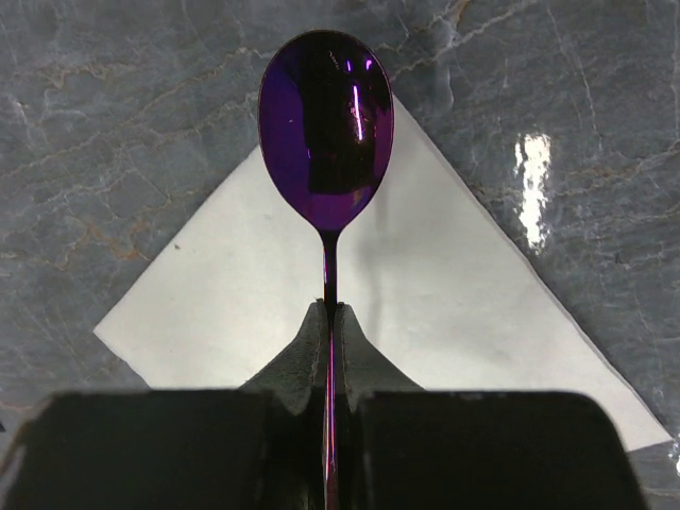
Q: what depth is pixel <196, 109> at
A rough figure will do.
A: 17 centimetres
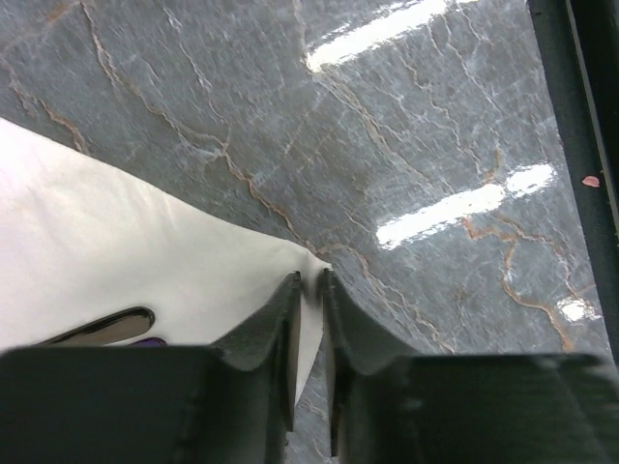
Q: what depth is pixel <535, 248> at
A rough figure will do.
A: 15 centimetres
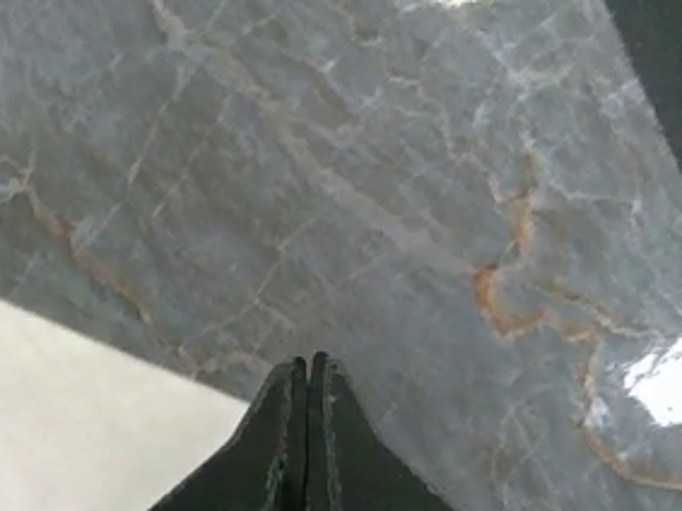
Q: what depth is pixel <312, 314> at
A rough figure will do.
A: 18 centimetres
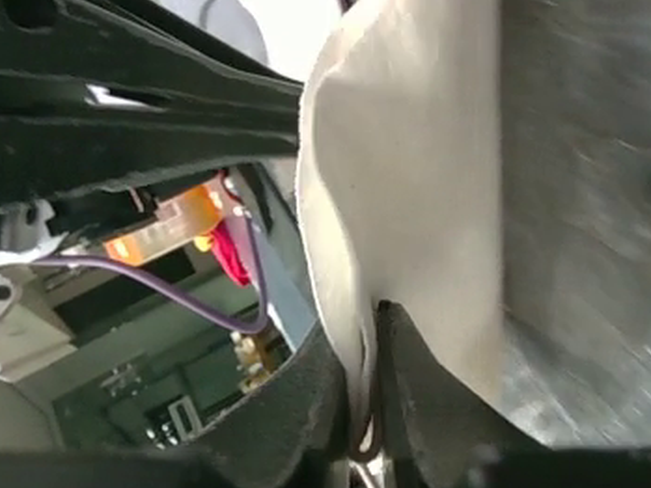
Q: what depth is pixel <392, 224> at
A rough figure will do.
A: 13 centimetres
